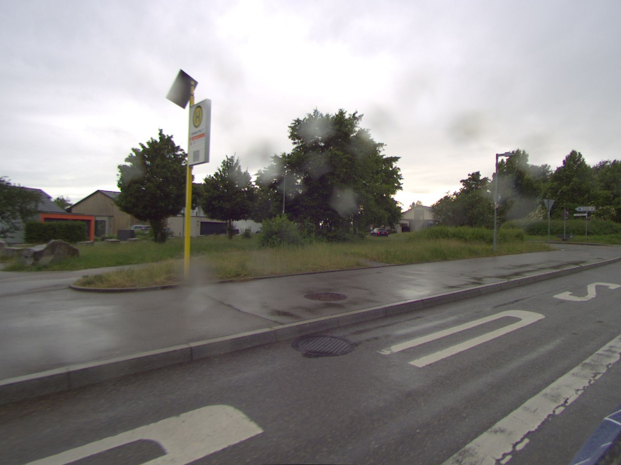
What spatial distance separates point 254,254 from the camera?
11.7 meters

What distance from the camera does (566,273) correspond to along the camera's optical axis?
1228 cm

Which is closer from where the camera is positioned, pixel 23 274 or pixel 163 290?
pixel 163 290

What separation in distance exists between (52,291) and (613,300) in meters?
11.0

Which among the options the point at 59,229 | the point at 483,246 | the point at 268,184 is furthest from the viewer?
the point at 59,229

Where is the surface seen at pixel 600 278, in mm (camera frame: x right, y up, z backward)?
(8475, -1294, -11352)

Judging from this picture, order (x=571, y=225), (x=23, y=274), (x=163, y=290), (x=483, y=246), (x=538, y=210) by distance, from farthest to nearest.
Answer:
1. (x=538, y=210)
2. (x=571, y=225)
3. (x=483, y=246)
4. (x=23, y=274)
5. (x=163, y=290)

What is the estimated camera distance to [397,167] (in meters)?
32.9

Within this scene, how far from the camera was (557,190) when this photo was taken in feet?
143

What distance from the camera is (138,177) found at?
840 inches

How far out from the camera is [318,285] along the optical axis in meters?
7.99

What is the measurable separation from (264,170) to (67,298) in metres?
16.9

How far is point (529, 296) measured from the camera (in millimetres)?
8345

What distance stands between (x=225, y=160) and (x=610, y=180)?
4835 centimetres

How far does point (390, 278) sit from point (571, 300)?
368 cm

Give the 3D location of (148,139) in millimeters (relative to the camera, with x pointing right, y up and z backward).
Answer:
(-9913, 5464, -23360)

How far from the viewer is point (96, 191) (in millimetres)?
59892

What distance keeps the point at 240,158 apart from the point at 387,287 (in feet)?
89.7

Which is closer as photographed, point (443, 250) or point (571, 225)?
point (443, 250)

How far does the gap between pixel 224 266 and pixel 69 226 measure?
2654 centimetres

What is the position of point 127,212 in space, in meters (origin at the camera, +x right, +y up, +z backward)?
(-10.75, 1.15, -22.58)

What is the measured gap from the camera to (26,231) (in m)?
26.4

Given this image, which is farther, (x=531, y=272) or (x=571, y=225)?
(x=571, y=225)
